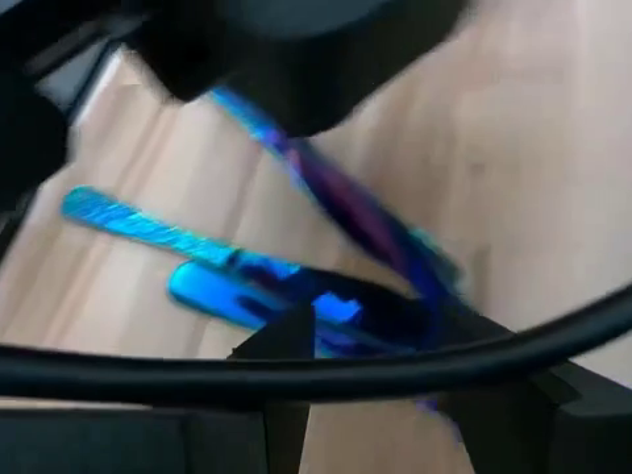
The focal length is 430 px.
Q1. Can you tell me whether pixel <38, 174> or pixel <594, 260> is closer to the camera?
A: pixel <38, 174>
B: pixel <594, 260>
A1. A

Q2. Distance from camera: which is greater, pixel <396, 278> or pixel <254, 352>?
A: pixel <396, 278>
B: pixel <254, 352>
A2. A

Q3. quick q: pixel <615, 54> farther from cam than pixel <573, 249>?
A: Yes
B: No
A3. A

Q4. Quick one: depth of pixel <432, 286>?
A: 14.2cm
B: 6.5cm
A4. A

